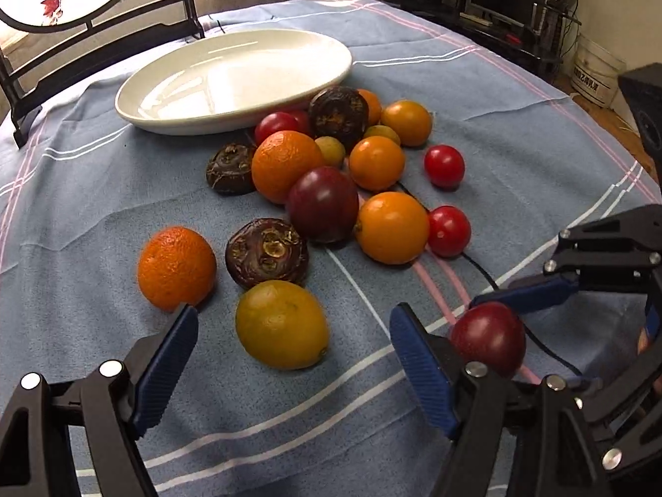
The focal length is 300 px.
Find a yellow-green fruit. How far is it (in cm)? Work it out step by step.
Pixel: (279, 320)
Endpoints: (266, 281), (295, 369)
Span in pixels = sqrt((295 - 266)**2 + (369 - 281)**2) = 93 px
True span ~ 3.8 cm
Depth = focal length * true span / span in pixels = 300 * 3.8 / 93 = 12.3 cm
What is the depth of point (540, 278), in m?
0.110
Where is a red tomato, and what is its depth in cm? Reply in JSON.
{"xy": [449, 226], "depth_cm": 14.6}
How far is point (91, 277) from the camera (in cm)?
16.4
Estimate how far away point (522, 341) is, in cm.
9.7
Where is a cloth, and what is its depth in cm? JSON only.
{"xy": [328, 454], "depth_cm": 10.0}
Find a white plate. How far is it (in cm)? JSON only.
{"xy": [218, 83], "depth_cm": 31.1}
